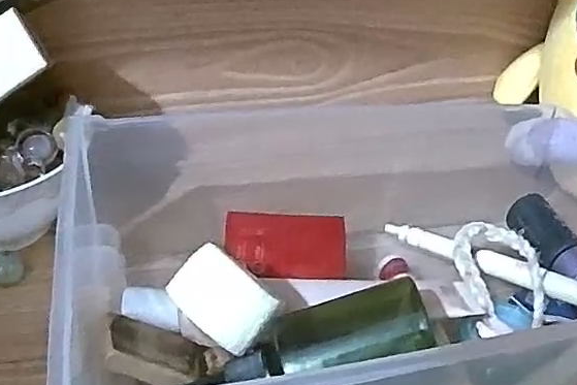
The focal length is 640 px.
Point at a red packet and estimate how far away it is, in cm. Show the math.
Pixel: (285, 242)
Edge pixels: (223, 243), (346, 249)
Size in pixels = sqrt((346 - 223)**2 + (249 - 243)**2) = 123 px
Actual size ~ 5.5 cm
Depth = focal length * actual size / size in pixels = 640 * 5.5 / 123 = 28.6 cm
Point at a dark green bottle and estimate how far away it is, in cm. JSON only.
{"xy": [355, 327], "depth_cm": 21.2}
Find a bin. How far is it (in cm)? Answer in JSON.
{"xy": [402, 152], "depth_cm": 31.8}
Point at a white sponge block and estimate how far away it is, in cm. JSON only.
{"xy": [221, 312], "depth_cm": 21.5}
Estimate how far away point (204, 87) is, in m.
0.38
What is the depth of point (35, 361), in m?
0.25
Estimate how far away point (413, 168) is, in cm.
32.7
